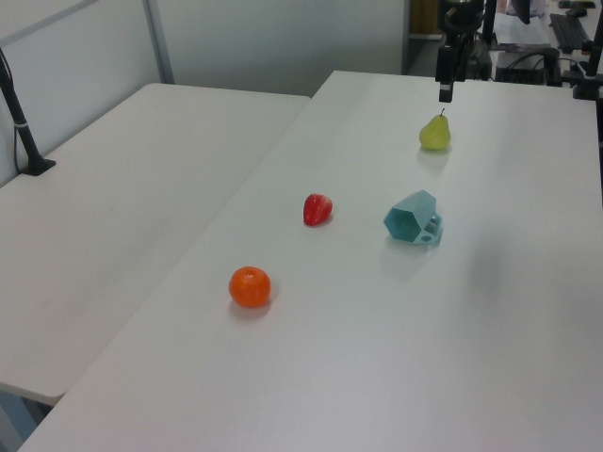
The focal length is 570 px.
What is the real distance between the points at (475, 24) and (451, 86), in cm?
10.3
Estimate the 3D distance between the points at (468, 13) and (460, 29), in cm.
2.7
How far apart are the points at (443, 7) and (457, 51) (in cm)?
7.4
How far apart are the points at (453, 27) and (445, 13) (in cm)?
2.6
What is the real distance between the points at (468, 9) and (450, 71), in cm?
9.6
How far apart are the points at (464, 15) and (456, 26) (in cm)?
2.0
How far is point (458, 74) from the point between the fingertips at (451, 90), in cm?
4.6
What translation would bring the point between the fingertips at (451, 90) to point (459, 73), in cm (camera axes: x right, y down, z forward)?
1.9, -3.6, 2.1
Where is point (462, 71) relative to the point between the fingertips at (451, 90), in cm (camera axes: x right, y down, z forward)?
2.3, -4.0, 1.6
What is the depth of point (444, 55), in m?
0.926
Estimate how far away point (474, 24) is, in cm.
92.4
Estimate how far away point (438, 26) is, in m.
0.948
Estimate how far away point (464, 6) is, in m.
0.903
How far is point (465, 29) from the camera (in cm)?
92.5
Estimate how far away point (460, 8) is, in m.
0.906
